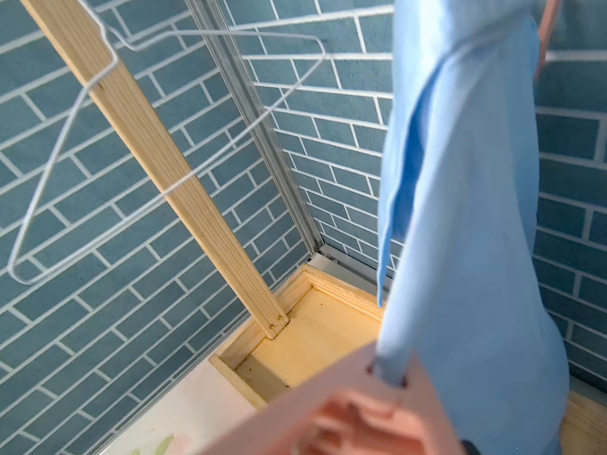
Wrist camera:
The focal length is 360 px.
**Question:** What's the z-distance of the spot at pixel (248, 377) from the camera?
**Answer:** 61.4cm

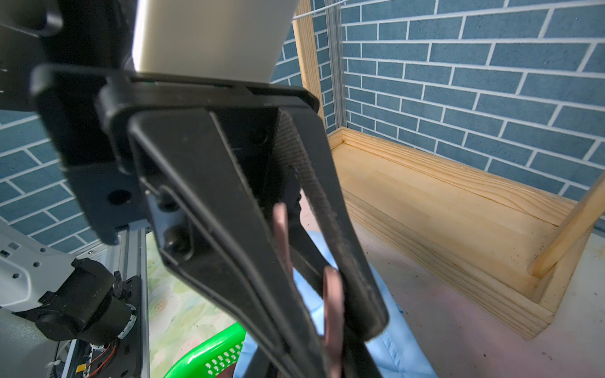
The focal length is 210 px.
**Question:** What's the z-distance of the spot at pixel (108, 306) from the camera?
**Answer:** 35.1cm

